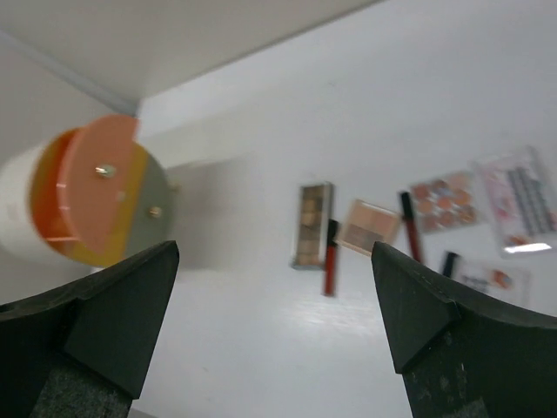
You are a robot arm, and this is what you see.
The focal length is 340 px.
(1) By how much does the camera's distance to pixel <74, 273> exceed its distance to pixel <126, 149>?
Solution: Pixel <74, 273> is 274 millimeters farther back.
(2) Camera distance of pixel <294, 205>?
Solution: Somewhere near 524 millimeters.
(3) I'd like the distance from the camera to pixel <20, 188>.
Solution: The camera is 467 millimeters from pixel <20, 188>.
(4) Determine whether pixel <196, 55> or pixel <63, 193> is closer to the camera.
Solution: Pixel <63, 193> sits closer.
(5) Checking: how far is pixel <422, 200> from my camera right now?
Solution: Roughly 421 millimeters.
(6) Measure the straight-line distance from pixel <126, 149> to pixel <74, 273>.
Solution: Approximately 446 millimeters.
